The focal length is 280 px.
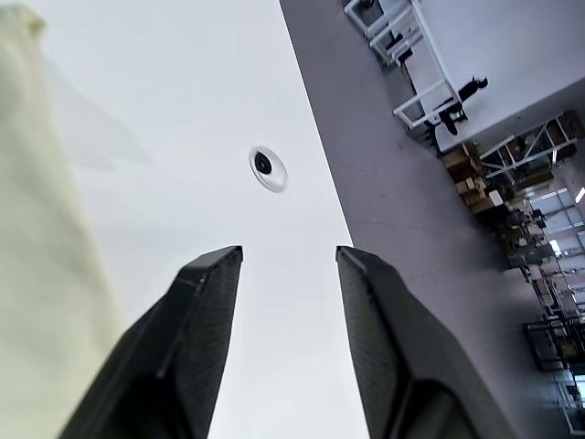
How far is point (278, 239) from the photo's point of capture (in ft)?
1.005

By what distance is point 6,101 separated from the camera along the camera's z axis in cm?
17.7

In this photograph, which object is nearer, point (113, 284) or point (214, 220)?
point (113, 284)

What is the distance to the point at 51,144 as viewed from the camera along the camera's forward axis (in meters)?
0.190

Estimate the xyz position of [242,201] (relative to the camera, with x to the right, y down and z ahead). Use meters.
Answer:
(-0.052, -0.034, 0.290)

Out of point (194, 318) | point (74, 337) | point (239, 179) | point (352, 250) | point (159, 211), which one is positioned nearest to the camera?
point (194, 318)

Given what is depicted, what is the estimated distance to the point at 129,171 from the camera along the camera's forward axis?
22.1cm

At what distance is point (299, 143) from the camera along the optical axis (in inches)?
15.82

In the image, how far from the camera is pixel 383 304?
0.208ft

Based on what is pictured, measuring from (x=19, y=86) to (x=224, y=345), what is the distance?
0.236 metres

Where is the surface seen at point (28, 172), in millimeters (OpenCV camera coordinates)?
(-168, -39, 175)

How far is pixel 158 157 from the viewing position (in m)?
0.242

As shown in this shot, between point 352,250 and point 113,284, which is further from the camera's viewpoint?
point 113,284

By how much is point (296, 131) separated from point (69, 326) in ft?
1.140

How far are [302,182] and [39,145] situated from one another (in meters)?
0.264

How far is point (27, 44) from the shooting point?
0.197 m

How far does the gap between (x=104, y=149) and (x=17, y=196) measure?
6.7 centimetres

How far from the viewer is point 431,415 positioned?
0.052m

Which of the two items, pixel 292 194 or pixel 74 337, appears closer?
pixel 74 337

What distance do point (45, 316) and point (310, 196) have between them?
0.954ft

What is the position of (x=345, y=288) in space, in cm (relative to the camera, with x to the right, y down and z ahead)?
(1.8, 1.8, 9.4)

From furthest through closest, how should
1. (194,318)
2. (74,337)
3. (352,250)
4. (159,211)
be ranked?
1. (159,211)
2. (74,337)
3. (352,250)
4. (194,318)

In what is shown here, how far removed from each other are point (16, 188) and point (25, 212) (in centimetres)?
1.6
